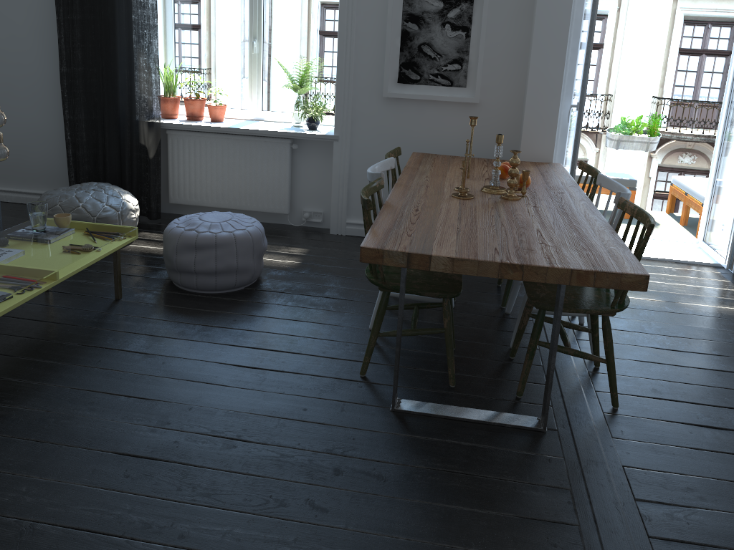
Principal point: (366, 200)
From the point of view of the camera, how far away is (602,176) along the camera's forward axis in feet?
10.8

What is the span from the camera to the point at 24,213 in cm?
499

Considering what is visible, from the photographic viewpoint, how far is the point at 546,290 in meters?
2.74

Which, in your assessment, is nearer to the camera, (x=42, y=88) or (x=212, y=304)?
(x=212, y=304)

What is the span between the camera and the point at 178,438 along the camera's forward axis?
7.57 feet

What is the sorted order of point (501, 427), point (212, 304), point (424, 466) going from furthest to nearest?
point (212, 304) → point (501, 427) → point (424, 466)

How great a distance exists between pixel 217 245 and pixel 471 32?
2.28 metres

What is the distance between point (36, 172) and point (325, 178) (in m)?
2.41

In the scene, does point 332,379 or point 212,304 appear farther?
point 212,304

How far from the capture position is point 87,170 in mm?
4932

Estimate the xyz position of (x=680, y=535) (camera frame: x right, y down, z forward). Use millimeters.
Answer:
(980, 1049, 1972)

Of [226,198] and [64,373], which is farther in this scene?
[226,198]

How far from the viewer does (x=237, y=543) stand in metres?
1.85

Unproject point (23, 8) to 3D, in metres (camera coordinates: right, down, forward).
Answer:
(-2.65, -1.48, 4.87)

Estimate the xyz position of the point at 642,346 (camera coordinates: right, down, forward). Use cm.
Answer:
(142, 76, 325)

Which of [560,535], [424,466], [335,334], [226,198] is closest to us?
[560,535]

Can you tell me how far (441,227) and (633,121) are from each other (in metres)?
3.95

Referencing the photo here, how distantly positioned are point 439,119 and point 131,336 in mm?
2563

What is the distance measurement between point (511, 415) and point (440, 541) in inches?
30.2

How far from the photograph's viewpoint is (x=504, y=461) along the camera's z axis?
2.28 meters

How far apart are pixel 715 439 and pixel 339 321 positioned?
5.82ft

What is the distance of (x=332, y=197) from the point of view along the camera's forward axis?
4.80m

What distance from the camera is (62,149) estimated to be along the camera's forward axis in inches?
201
